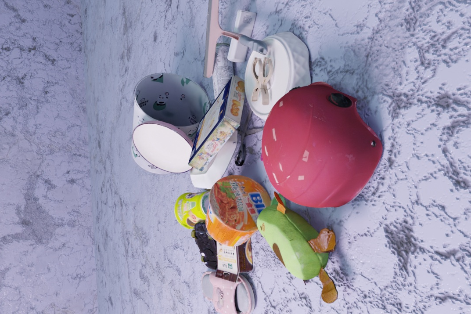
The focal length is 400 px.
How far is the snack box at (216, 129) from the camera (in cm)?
99.0
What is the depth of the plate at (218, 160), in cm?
106.6
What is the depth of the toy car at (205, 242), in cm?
113.4
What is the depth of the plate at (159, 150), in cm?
111.4
